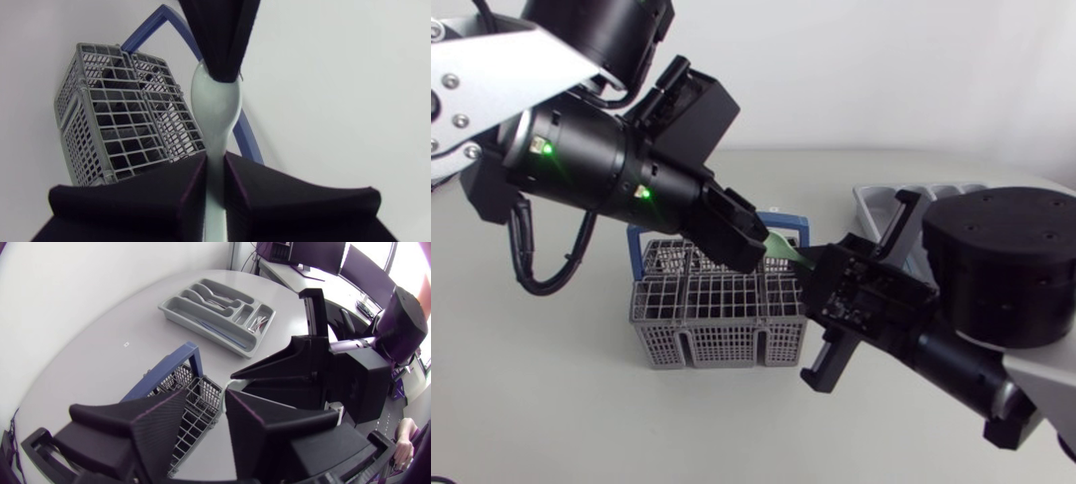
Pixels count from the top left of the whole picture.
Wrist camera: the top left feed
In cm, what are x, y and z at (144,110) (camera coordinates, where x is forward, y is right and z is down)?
(24.0, -7.8, -1.0)

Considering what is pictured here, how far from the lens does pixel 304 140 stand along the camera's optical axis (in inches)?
27.97

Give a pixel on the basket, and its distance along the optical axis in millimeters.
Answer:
(119, 119), 216 millimeters

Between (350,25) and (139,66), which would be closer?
(139,66)

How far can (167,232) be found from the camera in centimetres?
4.4

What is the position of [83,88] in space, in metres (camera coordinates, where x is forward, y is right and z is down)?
(0.193, -0.130, -0.029)

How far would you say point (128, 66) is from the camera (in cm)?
26.0

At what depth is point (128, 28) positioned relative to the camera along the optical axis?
0.52 m

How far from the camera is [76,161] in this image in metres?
0.22

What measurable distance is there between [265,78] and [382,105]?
0.42 meters

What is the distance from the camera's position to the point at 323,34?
2.133 feet

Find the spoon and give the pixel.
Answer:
(215, 114)

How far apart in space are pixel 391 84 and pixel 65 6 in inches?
35.75

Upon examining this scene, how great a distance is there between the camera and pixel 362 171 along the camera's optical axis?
602 millimetres

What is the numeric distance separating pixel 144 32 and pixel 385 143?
717 millimetres

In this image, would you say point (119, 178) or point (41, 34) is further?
point (41, 34)

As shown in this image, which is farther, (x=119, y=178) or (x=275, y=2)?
(x=275, y=2)

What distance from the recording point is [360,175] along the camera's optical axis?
60.5 cm

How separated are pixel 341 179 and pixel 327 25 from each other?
514 mm
